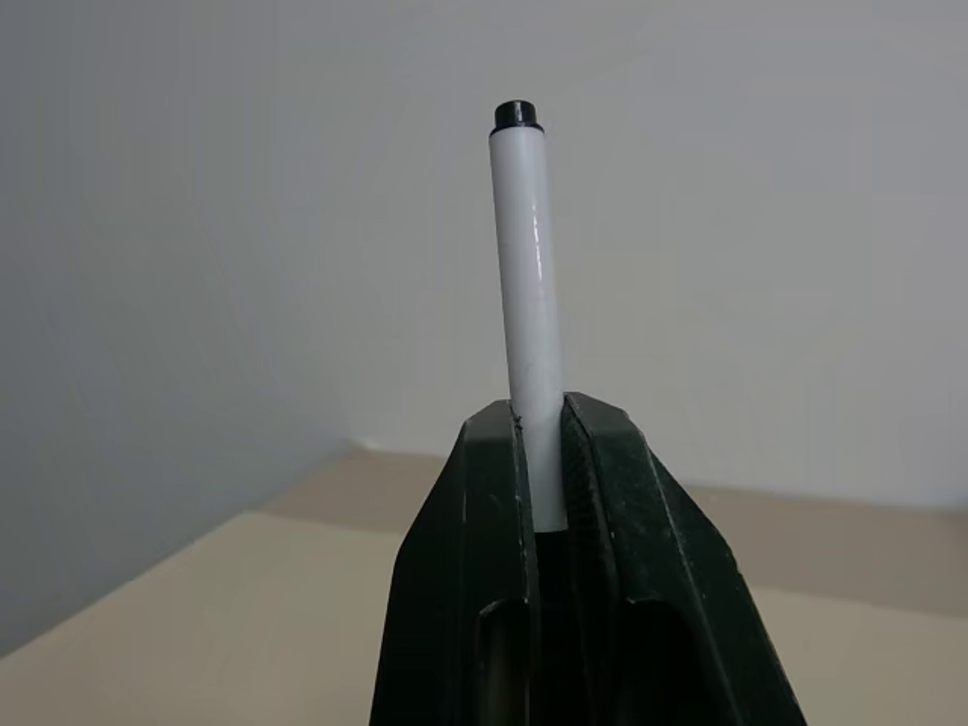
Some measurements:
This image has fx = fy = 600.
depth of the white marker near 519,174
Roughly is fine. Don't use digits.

four inches

